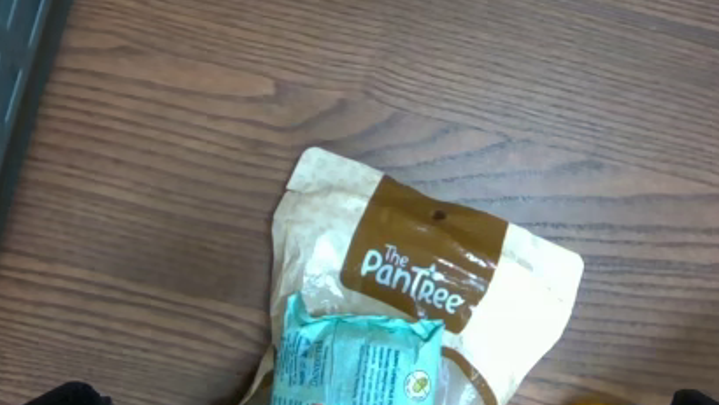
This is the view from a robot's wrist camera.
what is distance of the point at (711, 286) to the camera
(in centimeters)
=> 31.0 cm
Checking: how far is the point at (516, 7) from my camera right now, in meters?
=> 0.321 m
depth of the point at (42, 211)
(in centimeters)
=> 30.2 cm
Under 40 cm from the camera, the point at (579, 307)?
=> yes
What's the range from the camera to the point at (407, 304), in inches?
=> 10.5 in
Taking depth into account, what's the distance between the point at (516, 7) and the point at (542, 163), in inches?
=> 3.5 in
